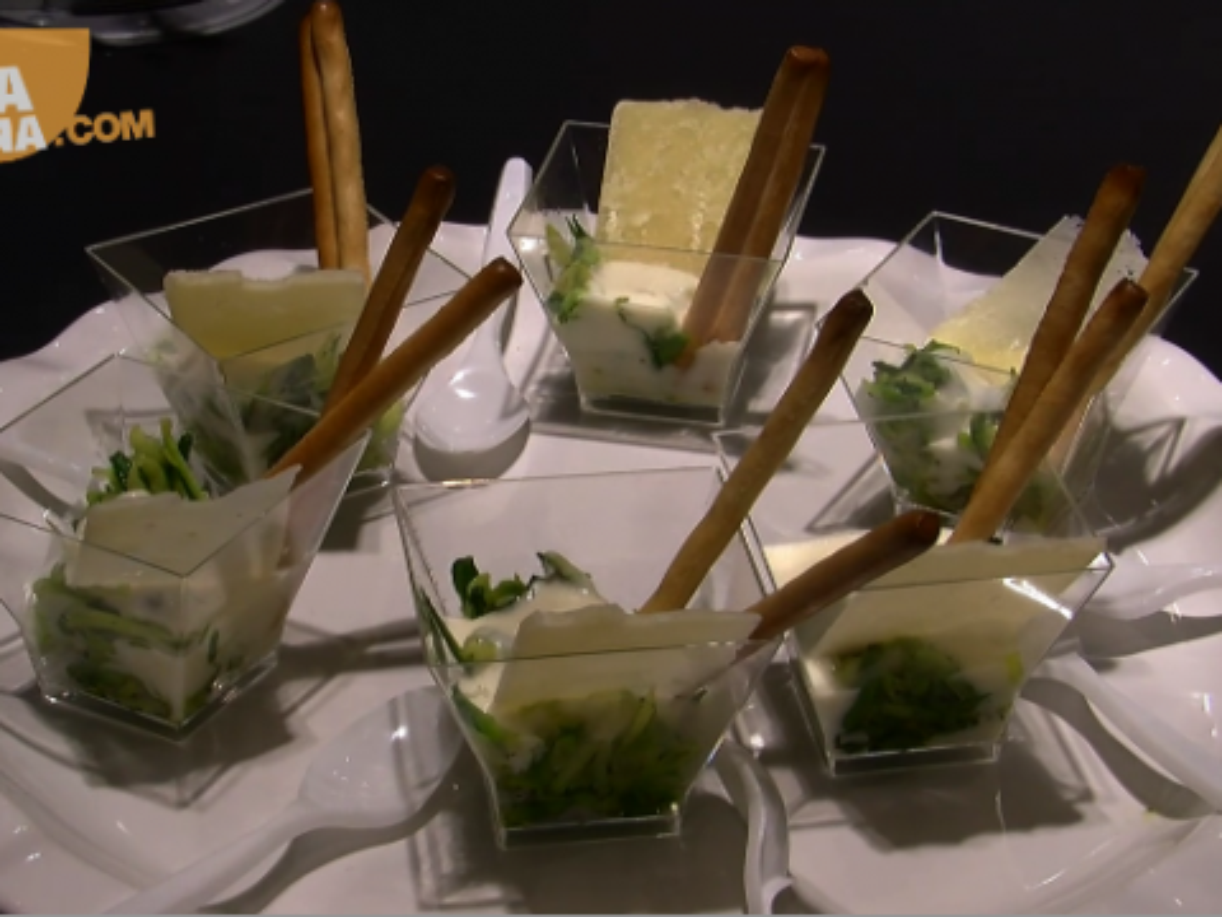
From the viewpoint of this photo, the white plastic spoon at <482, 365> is 19.5 inches away.
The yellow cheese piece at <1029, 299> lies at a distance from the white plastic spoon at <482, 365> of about 5.3 inches.
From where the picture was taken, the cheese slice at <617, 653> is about 14.3 inches away.
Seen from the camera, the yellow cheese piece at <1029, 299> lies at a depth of 18.8 inches.
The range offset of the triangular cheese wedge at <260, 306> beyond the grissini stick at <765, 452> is 2.6 inches.
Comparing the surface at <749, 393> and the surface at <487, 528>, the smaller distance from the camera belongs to the surface at <487, 528>.
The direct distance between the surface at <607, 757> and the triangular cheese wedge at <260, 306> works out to 5.2 inches.
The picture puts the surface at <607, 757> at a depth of 15.0 inches.
